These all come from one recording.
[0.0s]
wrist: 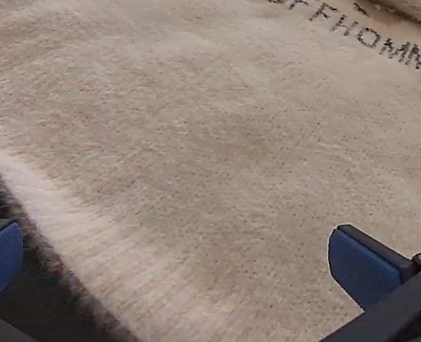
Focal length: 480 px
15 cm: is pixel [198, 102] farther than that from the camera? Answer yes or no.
yes

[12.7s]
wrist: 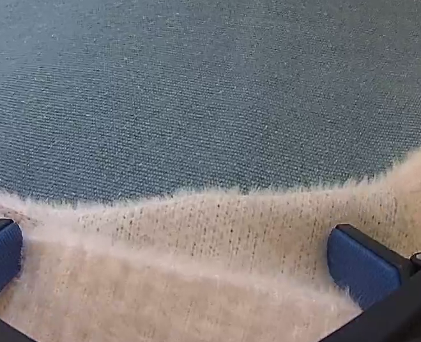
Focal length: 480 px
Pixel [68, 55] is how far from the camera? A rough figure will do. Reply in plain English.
The distance from the camera to pixel [68, 55] is 22 cm.

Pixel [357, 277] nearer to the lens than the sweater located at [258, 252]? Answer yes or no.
yes

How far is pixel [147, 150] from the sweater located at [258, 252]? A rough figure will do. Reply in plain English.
Between pixel [147, 150] and the sweater located at [258, 252], the distance is 7 cm.

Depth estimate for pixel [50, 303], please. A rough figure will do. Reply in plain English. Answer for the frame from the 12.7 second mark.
The depth of pixel [50, 303] is 13 cm.

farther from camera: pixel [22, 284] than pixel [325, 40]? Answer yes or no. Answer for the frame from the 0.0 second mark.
no

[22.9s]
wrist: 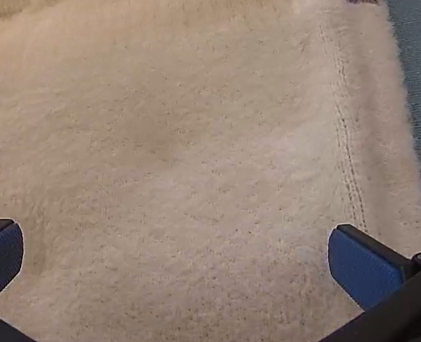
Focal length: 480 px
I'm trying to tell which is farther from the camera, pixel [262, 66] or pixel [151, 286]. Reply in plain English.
Between pixel [151, 286] and pixel [262, 66], the one that lies farther from the camera is pixel [262, 66].

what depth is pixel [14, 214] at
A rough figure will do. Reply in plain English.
In camera coordinates, pixel [14, 214] has a depth of 20 cm.

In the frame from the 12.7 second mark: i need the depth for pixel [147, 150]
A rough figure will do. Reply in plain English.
Pixel [147, 150] appears at a camera distance of 19 cm.

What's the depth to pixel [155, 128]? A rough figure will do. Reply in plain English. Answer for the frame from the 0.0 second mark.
Pixel [155, 128] is at a depth of 24 cm.

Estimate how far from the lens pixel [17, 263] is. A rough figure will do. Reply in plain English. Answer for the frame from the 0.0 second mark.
The distance between the camera and pixel [17, 263] comes out to 12 cm.

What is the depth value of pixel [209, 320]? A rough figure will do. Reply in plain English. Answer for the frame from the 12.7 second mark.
Seen from the camera, pixel [209, 320] lies at a depth of 13 cm.

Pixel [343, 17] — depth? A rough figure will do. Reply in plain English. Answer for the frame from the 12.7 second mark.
The distance between the camera and pixel [343, 17] comes out to 22 cm.

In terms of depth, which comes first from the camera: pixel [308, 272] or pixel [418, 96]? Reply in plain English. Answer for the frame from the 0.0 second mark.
Between pixel [308, 272] and pixel [418, 96], the lens is nearest to pixel [308, 272].

